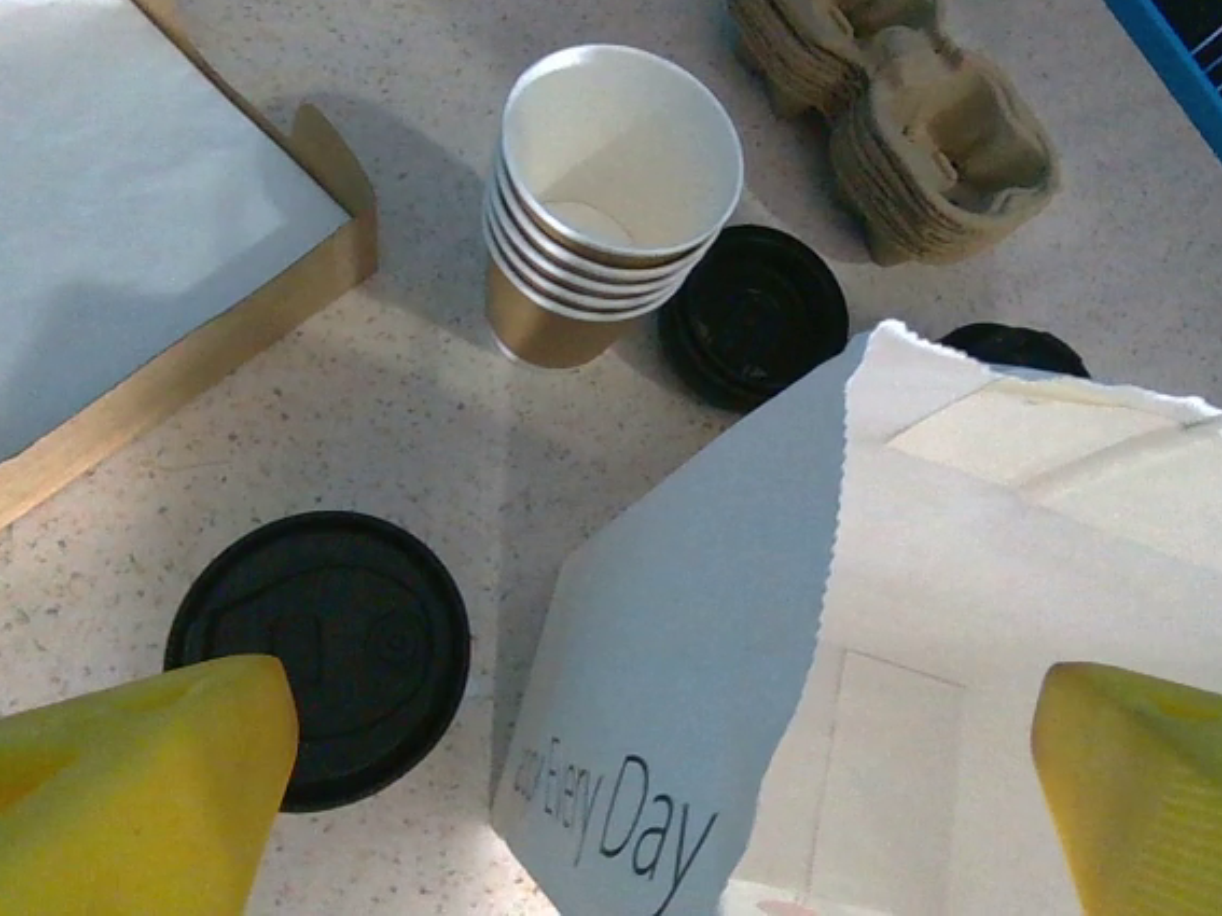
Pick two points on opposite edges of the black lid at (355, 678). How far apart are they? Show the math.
Real size ~ 8.6 cm
Edge pixels: (239, 538), (421, 757)
Size in the image = sqrt((421 - 239)**2 + (757 - 538)**2) = 285 px
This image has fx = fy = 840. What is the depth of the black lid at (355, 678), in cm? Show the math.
Distance = focal length * real size / size in the image = 840 * 8.6 / 285 = 25.3 cm
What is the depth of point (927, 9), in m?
0.472
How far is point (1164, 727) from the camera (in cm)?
7.3
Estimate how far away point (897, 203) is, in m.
0.428
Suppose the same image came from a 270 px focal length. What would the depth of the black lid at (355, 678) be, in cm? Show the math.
Distance = focal length * real size / size in the image = 270 * 8.6 / 285 = 8.1 cm
